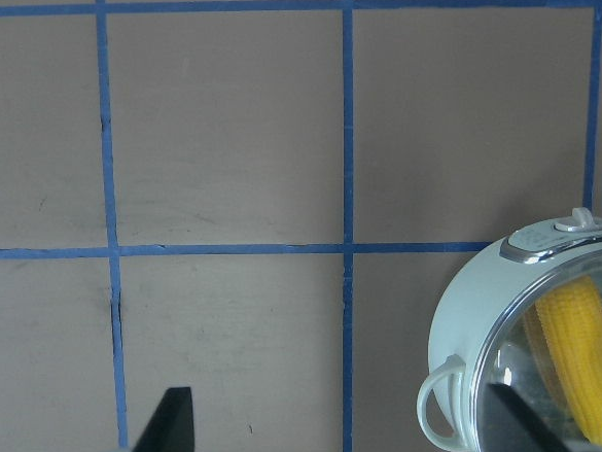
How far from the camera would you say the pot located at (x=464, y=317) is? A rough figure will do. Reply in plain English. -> About 0.40 metres from the camera.
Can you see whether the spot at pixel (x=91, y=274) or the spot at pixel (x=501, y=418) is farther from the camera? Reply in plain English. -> the spot at pixel (x=91, y=274)
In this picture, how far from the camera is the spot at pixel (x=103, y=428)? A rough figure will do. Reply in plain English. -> About 0.51 metres from the camera.
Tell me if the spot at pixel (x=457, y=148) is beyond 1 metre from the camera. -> no
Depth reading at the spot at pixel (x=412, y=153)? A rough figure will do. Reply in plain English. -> Close to 0.48 metres.
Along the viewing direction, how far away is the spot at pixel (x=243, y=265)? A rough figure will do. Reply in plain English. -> About 0.49 metres.
